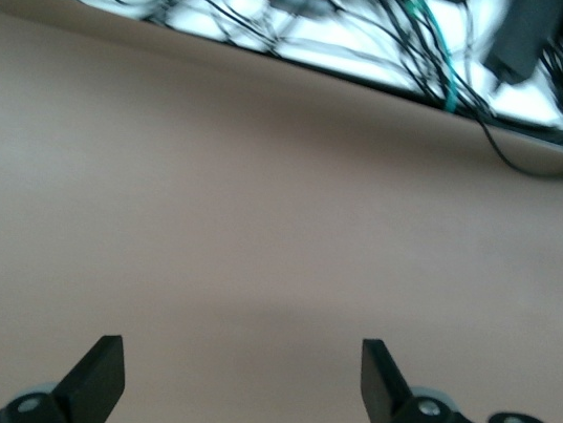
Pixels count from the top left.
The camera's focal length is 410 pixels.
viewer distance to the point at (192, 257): 55.4 centimetres
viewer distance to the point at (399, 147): 63.9 centimetres
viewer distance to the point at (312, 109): 60.5 centimetres
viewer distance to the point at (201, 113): 56.3 centimetres
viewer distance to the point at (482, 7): 62.9 centimetres
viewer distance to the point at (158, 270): 54.2 centimetres
